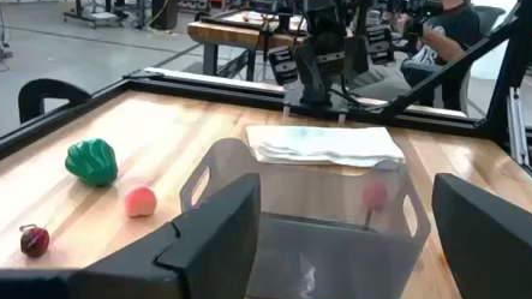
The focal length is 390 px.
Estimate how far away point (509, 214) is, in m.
0.08
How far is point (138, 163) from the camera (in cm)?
49.1
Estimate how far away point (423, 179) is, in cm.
57.0
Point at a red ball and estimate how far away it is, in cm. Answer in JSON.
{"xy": [35, 237], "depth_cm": 31.8}
